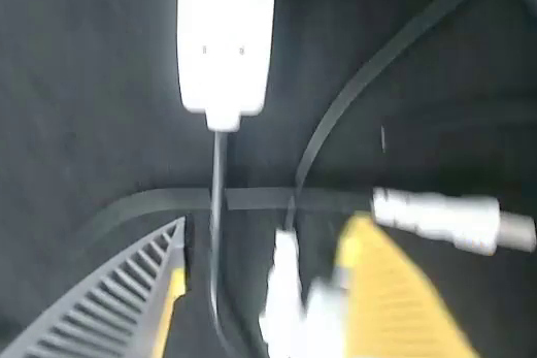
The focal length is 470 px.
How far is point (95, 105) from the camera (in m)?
0.169
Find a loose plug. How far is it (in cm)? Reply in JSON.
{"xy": [451, 222], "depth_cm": 16.2}
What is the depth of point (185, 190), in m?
0.180
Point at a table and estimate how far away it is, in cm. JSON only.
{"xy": [19, 72], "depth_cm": 16.6}
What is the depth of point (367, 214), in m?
0.179
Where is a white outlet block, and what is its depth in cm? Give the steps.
Pixel: (225, 20)
Opposite edges: (178, 23), (272, 26)
Size in pixels = sqrt((272 - 178)^2 + (26 - 23)^2) = 94 px
Physical size: about 2.7 cm
Depth = focal length * physical size / size in pixels = 470 * 2.7 / 94 = 13.5 cm
